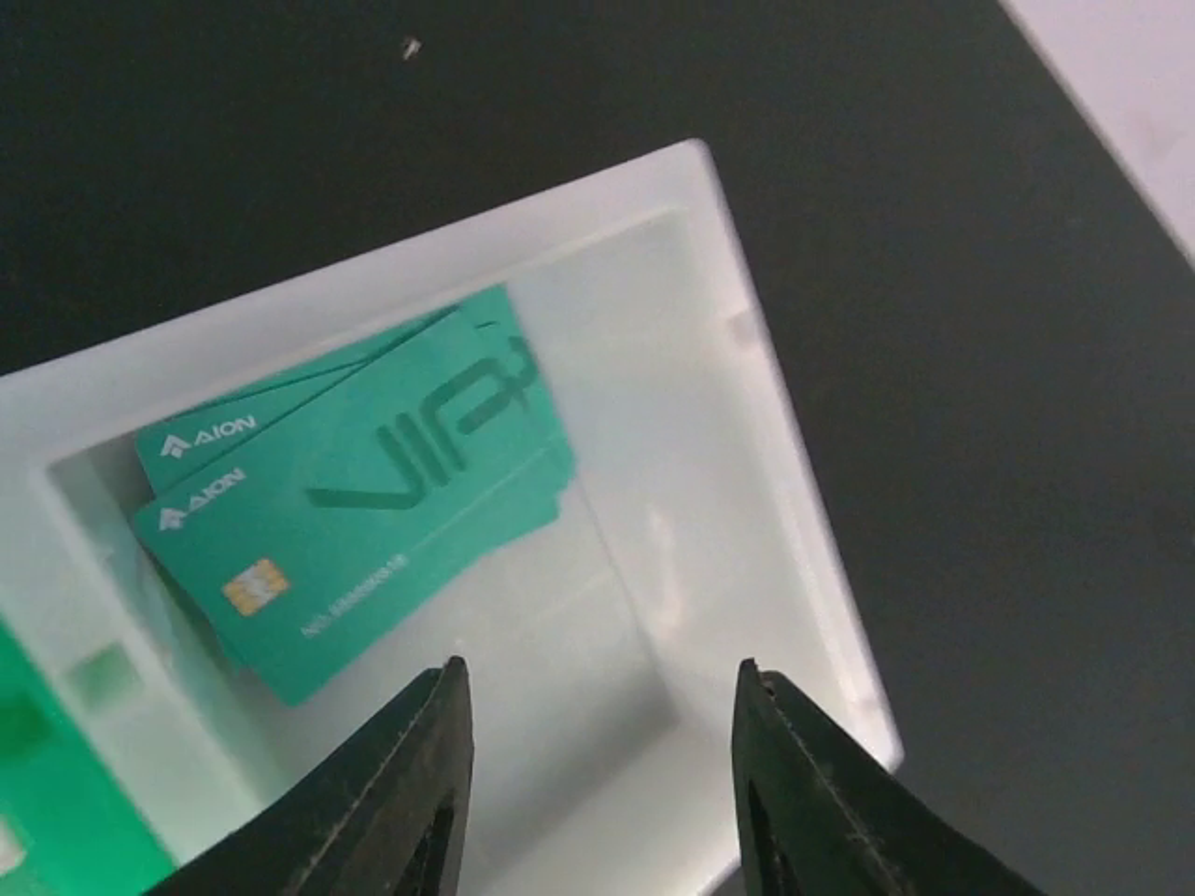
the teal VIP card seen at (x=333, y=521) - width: 5.3 centimeters
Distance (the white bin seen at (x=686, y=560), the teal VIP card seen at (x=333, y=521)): 8.4 centimeters
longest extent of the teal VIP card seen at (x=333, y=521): 9.2 centimeters
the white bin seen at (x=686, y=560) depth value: 18.0 centimeters
